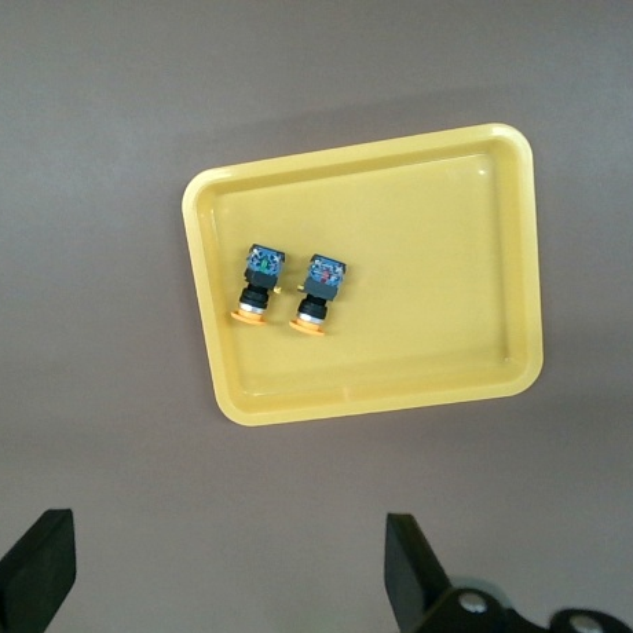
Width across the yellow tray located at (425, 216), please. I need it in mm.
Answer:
approx. 333mm
